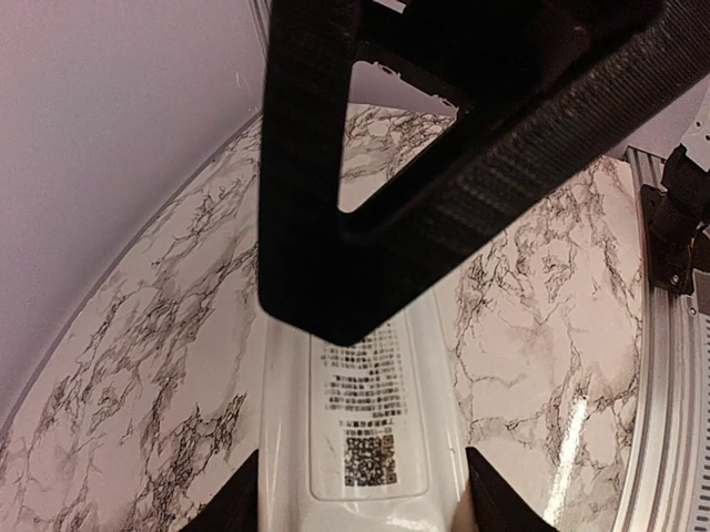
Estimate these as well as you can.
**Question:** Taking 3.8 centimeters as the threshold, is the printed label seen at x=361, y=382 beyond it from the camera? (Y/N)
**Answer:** Y

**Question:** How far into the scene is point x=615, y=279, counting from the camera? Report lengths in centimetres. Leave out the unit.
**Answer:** 38.3

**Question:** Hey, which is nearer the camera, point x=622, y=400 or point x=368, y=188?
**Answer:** point x=622, y=400

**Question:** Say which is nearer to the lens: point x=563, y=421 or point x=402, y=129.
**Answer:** point x=563, y=421

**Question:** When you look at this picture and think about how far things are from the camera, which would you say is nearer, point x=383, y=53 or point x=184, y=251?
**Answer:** point x=383, y=53

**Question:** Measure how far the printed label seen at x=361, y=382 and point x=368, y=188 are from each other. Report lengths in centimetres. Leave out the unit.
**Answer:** 46.4

